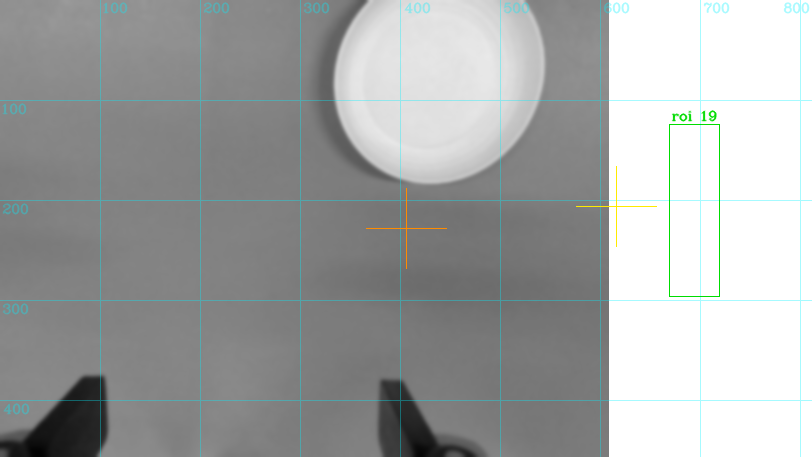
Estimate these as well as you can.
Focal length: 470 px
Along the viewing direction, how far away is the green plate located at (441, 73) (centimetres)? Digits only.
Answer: 52.5
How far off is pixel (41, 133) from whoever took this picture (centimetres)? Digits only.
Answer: 52.6
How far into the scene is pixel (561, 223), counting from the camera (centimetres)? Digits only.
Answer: 59.2
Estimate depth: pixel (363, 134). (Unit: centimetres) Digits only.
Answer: 53.4
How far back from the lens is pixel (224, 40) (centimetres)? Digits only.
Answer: 50.6
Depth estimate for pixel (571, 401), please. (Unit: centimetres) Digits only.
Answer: 67.3
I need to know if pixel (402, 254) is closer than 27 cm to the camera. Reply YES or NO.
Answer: NO
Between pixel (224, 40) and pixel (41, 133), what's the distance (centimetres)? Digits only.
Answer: 24.2
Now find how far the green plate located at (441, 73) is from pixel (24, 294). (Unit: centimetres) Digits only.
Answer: 58.4
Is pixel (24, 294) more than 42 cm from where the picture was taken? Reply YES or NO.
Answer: YES
